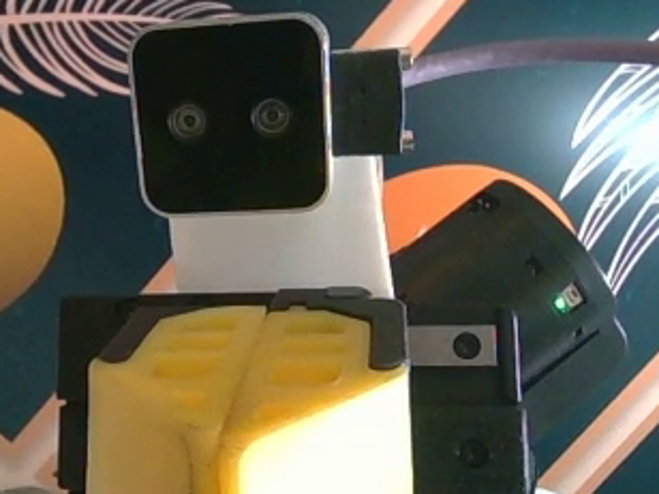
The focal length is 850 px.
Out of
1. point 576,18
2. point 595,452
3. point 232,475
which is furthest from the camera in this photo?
point 595,452

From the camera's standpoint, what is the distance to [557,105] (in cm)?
67.3

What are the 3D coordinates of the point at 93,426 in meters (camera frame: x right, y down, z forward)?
(-0.036, 0.028, 0.127)

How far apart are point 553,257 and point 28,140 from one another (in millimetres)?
466

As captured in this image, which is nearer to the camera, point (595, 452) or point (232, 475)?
point (232, 475)

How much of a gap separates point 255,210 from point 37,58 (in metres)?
0.477

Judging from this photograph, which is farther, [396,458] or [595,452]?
[595,452]

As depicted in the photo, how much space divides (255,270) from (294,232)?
0.014 meters

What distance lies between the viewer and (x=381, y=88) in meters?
0.185

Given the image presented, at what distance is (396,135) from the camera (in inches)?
7.38

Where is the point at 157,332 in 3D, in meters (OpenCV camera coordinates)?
(-0.031, 0.015, 0.150)

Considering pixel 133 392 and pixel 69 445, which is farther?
pixel 69 445

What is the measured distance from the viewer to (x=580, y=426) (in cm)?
72.4

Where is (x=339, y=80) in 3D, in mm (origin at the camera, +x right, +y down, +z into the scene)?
(2, -36, 185)

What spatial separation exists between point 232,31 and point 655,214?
589mm

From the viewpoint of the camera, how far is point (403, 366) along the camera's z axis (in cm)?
13.0

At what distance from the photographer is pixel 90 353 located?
181 mm

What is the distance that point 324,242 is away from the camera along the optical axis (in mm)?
194

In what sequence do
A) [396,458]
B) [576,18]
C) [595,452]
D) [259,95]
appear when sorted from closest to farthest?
[396,458] → [259,95] → [576,18] → [595,452]

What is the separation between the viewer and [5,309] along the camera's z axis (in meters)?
0.629

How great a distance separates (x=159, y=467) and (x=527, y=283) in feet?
0.545

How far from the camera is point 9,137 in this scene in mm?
609

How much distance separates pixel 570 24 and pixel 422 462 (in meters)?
0.548
